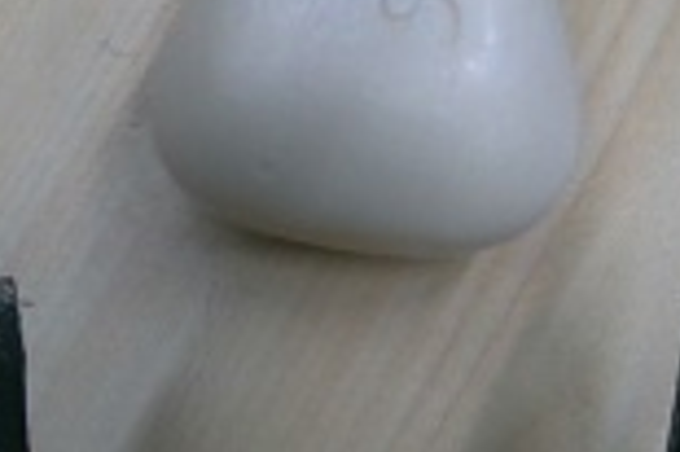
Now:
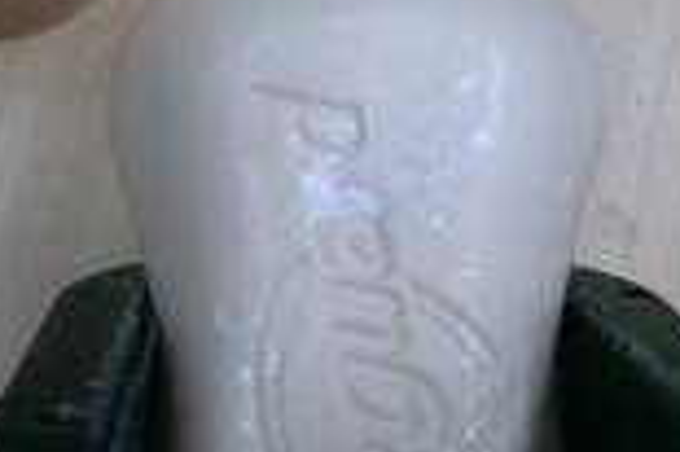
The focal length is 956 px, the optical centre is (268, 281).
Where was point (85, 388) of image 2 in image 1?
on the gripper
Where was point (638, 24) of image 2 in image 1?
out of view
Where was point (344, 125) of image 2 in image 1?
out of view
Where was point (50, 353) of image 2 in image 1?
on the gripper
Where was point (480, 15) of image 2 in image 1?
out of view
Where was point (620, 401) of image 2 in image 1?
on the gripper
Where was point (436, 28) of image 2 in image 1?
out of view
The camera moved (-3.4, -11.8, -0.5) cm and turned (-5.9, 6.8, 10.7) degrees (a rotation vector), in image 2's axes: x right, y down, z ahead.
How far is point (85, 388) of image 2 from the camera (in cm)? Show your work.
Match in image 1: it moves with the camera, so can't triangulate
Estimated depth: about 7.3 cm
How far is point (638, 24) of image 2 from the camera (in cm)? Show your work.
Match in image 1: out of view, so can't triangulate
Estimated depth: about 15.5 cm
